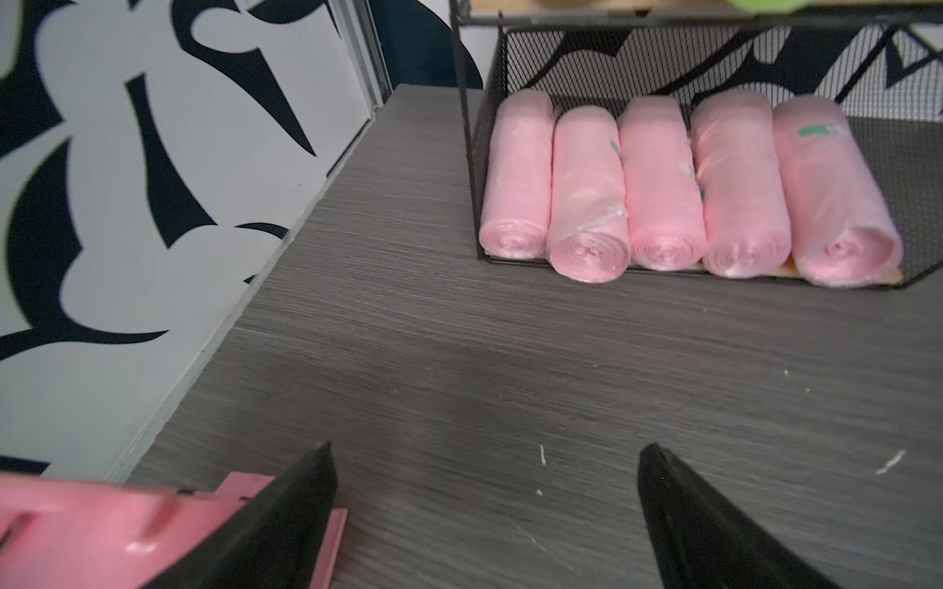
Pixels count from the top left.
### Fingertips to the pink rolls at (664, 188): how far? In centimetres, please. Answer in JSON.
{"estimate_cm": 21}

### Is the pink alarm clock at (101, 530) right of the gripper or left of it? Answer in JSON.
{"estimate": "left"}

